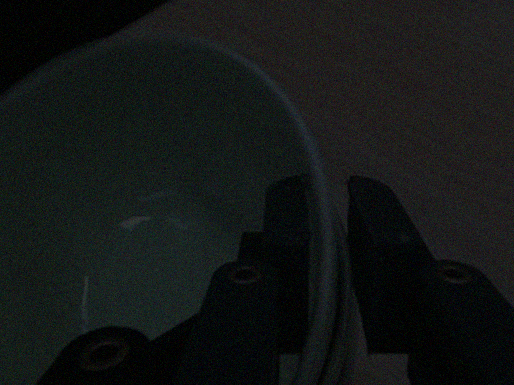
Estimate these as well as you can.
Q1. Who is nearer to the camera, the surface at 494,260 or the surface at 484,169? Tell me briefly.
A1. The surface at 494,260, it seems.

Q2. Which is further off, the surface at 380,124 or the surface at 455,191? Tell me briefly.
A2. The surface at 380,124 is further away.

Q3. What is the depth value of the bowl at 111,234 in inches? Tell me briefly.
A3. The depth is 7.0in.

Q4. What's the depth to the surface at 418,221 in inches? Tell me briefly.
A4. It's roughly 7.6in from the lens.

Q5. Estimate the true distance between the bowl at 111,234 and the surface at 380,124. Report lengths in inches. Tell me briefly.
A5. About 6.2in.

